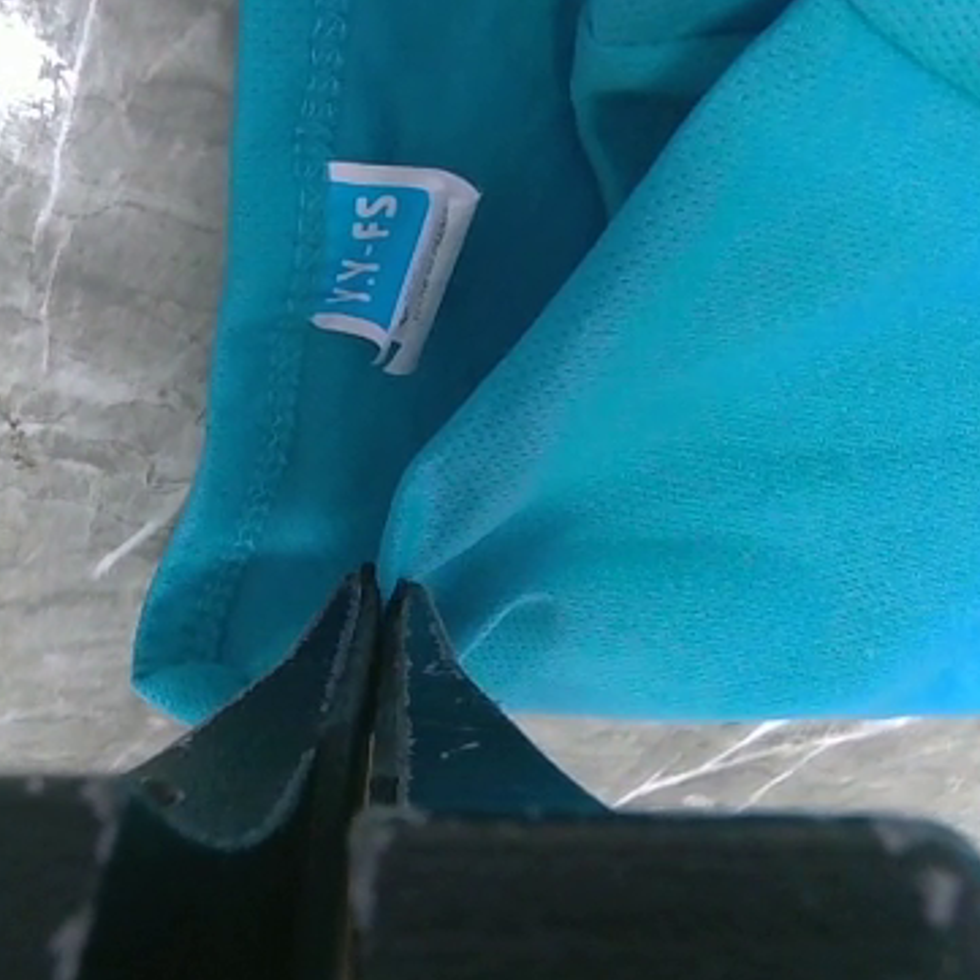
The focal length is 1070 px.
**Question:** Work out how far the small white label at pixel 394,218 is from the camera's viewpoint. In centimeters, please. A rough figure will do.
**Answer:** around 14 centimeters

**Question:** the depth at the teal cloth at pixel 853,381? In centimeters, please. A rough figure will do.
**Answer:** around 16 centimeters

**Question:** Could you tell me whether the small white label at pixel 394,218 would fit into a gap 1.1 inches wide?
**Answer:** yes

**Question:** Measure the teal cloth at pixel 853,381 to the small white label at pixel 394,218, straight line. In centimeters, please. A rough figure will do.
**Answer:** around 7 centimeters

